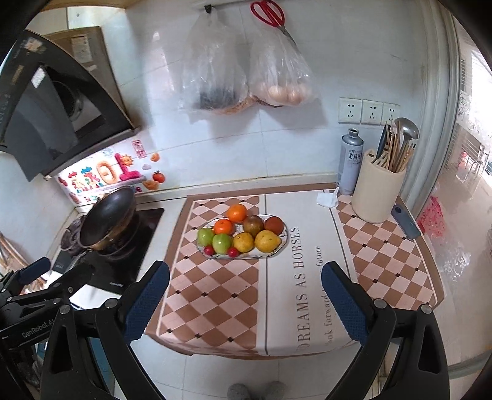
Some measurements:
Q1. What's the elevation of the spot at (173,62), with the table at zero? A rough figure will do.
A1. It's 528 mm up.

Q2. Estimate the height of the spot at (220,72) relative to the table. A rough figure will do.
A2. Its height is 457 mm.

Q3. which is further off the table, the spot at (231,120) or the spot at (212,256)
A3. The spot at (231,120) is higher.

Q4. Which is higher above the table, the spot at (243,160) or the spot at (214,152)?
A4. The spot at (214,152) is higher.

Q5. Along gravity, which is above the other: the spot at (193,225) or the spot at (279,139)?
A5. The spot at (279,139) is higher.

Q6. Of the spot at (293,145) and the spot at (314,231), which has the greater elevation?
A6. The spot at (293,145) is higher.

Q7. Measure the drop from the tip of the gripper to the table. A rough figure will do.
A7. The drop is 354 mm.

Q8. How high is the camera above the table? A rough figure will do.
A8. It's 469 mm up.

